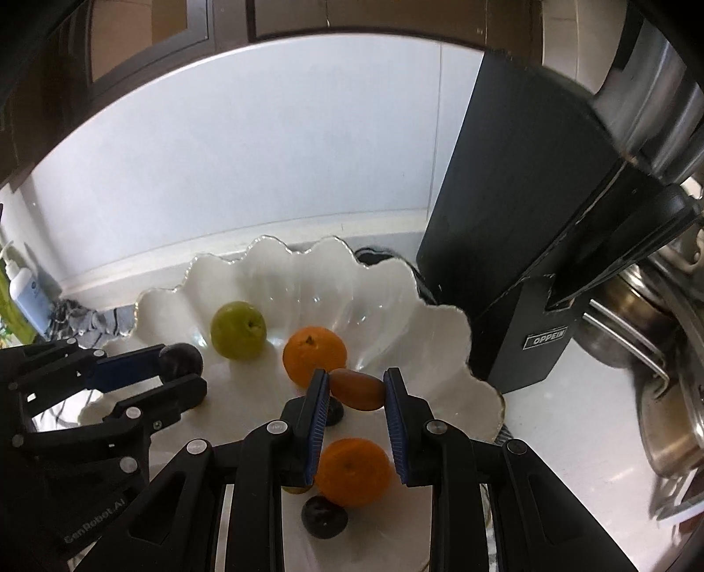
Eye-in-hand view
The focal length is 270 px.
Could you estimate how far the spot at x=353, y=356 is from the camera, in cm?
21.2 centimeters
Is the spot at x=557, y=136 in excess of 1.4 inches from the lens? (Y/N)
Y
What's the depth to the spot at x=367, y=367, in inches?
8.1 inches
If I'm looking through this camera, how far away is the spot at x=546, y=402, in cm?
18.5 centimeters
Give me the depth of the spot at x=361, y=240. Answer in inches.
11.0 inches
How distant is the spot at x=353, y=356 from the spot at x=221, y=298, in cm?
12.9 centimeters
